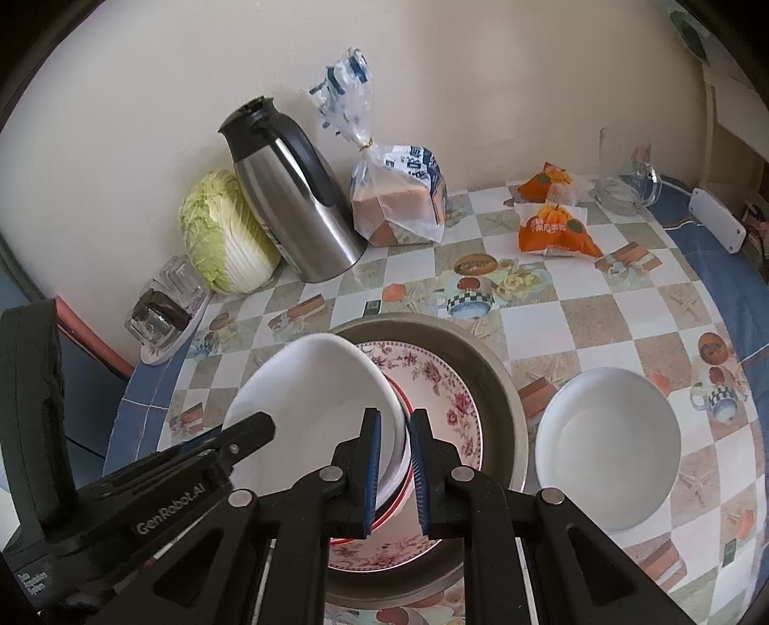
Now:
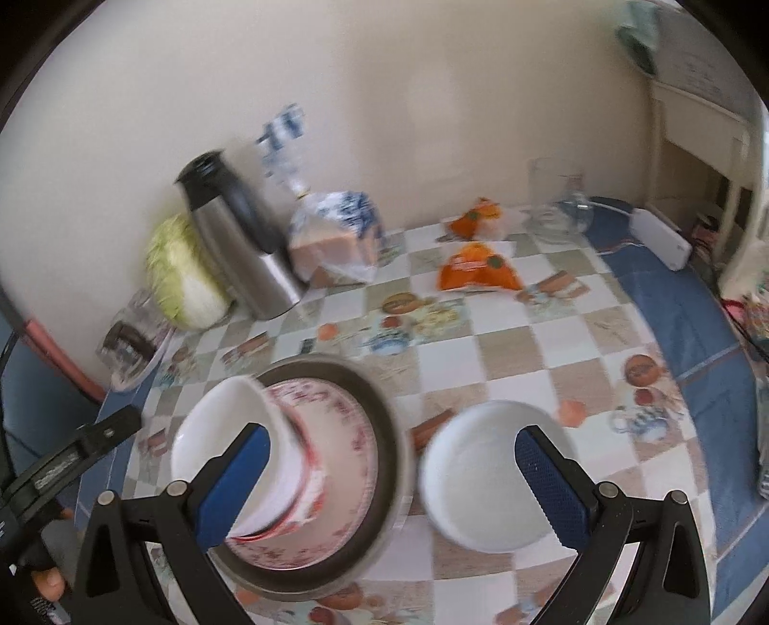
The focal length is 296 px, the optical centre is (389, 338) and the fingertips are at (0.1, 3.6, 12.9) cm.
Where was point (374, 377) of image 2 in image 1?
[472, 339]
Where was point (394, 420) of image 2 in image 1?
[502, 387]
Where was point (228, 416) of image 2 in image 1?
[304, 380]
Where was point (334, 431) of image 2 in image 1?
[424, 402]
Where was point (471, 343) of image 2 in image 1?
[558, 309]
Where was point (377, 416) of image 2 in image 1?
[478, 383]
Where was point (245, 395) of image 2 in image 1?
[333, 355]
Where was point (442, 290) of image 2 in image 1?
[521, 252]
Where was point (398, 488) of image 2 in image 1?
[512, 466]
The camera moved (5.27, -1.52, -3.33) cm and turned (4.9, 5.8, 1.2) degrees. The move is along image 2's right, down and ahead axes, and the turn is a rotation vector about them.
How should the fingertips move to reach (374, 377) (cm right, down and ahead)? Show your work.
Same point in image 1: (472, 339)
Lens distortion: small
Without the rotation = (472, 339) rotated by (-4.9, -5.8, -1.2) degrees = (441, 363)
Parallax in x = 441 - 374 = 67 px
Pixels from centre = 441 - 389 = 52 px
Depth = (focal length * move right - pixels from centre * move ahead) / parallax = (296 * 5.27 - 52 * (-3.33)) / 67 = (1559.92 - (-173.16)) / 67 = 1733.08 / 67 = 25.9 cm
Right of the camera = (x - centre x) * depth / focal length = (374 - 389) * 25.9 / 296 = -1.3 cm
Down from the camera = (y - centre y) * depth / focal length = (377 - 338) * 25.9 / 296 = 3.4 cm
Offset = (right, down, depth) - fingertips = (-1.3, 3.4, 25.9) - (0.1, 3.6, 12.9) = (-1.4, -0.2, 13.0) cm
Between the fingers? no
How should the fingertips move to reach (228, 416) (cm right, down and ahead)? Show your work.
Same point in image 1: (304, 380)
Lens distortion: too large to triangulate
Depth by eye ~ 19.9 cm
Right of the camera ~ -12.5 cm
Down from the camera ~ 6.0 cm
Offset = (right, down, depth) - fingertips = (-12.5, 6.0, 19.9) - (0.1, 3.6, 12.9) = (-12.6, 2.4, 7.0) cm
Between the fingers? no
